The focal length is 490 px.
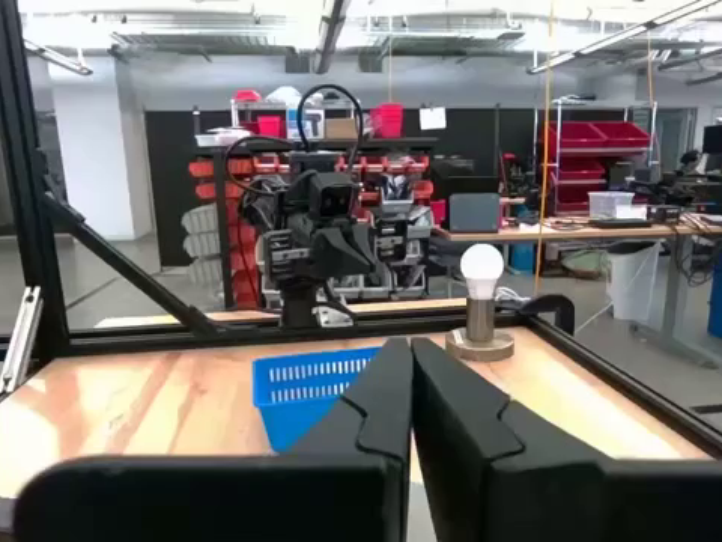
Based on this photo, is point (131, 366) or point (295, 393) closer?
point (295, 393)

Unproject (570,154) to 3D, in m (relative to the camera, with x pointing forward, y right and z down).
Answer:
(3.846, 1.657, -0.920)

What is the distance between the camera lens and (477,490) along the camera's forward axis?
60 mm

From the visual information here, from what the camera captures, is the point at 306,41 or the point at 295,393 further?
the point at 306,41

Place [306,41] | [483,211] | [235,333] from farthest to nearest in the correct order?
[306,41] → [483,211] → [235,333]

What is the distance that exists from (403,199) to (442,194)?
9.32 inches

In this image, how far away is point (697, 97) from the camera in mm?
4775

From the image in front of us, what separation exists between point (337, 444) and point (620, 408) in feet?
1.821

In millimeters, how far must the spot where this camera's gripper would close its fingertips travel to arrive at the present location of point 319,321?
661

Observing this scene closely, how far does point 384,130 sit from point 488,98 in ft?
9.466

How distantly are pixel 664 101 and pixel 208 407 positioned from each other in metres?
5.600

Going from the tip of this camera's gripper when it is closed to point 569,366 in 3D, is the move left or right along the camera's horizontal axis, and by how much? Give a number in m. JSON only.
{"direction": "right", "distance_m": 0.259}

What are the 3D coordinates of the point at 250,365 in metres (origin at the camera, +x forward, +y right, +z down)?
(0.657, -0.149, 0.127)

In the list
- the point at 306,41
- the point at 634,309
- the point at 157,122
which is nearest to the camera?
the point at 634,309

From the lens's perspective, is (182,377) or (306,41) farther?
(306,41)

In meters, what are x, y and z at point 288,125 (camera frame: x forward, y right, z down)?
(2.452, -0.366, -0.728)

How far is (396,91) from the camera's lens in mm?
4699

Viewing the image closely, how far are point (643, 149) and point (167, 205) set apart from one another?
390.9cm

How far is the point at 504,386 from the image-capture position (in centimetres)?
58.0

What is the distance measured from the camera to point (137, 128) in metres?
4.645

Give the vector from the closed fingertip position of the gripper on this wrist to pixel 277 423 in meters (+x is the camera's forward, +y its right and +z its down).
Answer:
(0.334, -0.086, 0.120)

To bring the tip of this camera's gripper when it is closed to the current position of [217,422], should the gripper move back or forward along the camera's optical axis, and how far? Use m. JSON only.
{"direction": "forward", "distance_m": 0.404}

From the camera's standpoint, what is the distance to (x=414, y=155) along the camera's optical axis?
7.608 ft

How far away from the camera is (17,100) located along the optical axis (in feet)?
2.086

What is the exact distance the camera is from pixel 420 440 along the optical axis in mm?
88

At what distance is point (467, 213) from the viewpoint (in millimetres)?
2281

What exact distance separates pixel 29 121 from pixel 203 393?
0.436 meters
